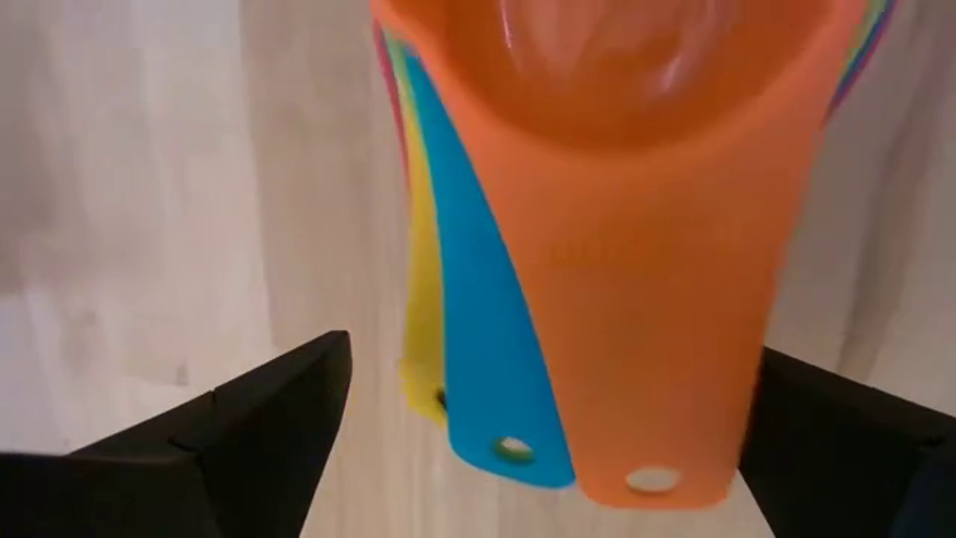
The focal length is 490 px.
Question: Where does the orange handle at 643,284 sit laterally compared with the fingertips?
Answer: Close to 1.5 cm right.

